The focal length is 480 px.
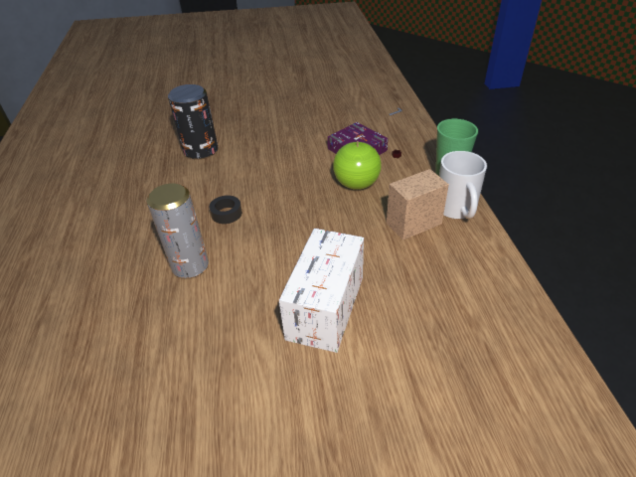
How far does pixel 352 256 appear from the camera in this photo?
1.967 ft

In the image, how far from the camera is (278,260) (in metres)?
0.713

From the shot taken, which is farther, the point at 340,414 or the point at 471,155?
the point at 471,155

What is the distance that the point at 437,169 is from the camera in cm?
81.5

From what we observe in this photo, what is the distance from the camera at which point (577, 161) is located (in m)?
2.426

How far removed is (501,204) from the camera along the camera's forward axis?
7.215ft

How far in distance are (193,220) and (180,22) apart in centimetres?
106.0

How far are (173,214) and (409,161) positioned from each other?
1.516 feet

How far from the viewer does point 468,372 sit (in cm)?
56.3

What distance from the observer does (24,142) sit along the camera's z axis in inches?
38.72

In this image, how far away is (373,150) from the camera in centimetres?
79.5

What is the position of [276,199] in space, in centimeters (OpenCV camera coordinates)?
(-6.9, -6.6, 82.0)

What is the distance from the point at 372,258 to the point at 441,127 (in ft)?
0.863

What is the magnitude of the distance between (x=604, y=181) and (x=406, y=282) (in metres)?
2.104

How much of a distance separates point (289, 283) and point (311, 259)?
0.151 feet

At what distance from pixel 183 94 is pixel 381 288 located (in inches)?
19.20

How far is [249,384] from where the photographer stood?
0.567m

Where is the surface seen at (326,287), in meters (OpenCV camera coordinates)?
(0.010, 0.058, 0.564)

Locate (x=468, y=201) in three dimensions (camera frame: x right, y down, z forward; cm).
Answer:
(23.7, -5.8, 74.1)
